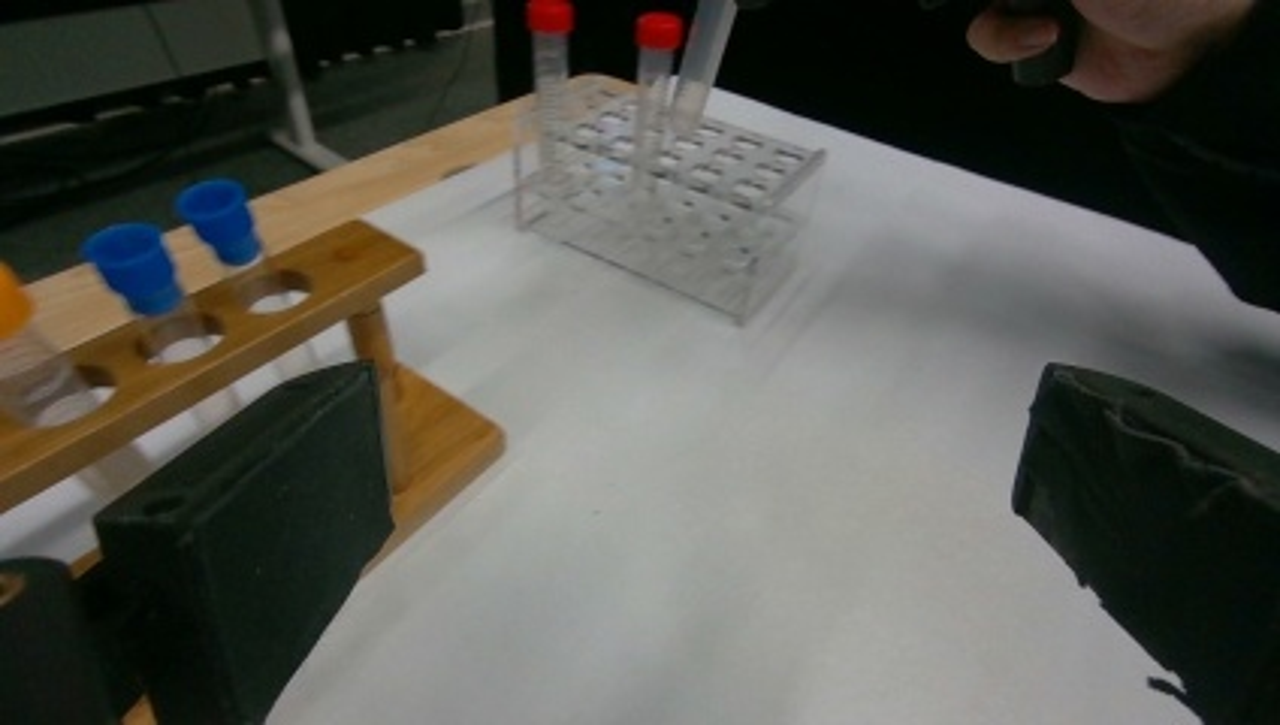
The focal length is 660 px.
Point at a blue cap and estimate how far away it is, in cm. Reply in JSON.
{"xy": [122, 249], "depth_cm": 16.1}
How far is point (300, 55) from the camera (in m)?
2.025
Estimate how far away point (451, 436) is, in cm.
26.0
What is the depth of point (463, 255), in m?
0.378
